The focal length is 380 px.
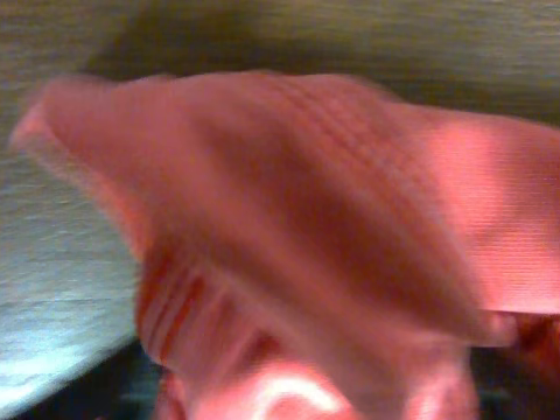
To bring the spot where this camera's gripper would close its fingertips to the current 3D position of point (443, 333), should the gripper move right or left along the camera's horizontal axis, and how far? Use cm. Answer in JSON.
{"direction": "right", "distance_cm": 2.7}

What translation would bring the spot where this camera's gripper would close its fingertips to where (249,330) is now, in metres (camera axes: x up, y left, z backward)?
(0.009, 0.015, 0.015)

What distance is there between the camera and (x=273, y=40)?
0.083 metres

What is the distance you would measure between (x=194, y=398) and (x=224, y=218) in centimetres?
4.2

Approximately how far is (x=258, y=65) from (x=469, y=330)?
0.245ft

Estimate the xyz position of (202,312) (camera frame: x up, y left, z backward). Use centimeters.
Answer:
(-2.1, 1.6, -8.0)

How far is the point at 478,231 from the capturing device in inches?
3.19

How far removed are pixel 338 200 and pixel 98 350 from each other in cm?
7.5

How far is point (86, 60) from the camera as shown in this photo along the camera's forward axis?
82mm

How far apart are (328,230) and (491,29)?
0.063 m

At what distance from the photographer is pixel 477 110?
0.293 ft

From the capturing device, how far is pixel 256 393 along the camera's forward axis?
8.2 centimetres

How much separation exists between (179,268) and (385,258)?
0.042m

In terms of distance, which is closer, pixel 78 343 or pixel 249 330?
pixel 249 330

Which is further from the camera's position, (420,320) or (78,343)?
(78,343)

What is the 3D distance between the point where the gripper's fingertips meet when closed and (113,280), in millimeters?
52

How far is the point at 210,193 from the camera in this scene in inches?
2.90

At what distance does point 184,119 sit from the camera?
0.073 metres

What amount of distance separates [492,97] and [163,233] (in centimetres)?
8.3

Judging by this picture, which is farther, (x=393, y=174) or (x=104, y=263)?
(x=104, y=263)

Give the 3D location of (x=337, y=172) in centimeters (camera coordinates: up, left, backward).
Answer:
(0.7, -1.1, -7.3)

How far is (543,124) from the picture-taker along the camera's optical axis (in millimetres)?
91

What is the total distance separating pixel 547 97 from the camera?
0.294ft

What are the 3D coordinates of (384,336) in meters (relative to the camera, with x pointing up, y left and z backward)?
(-0.027, -0.022, -0.077)
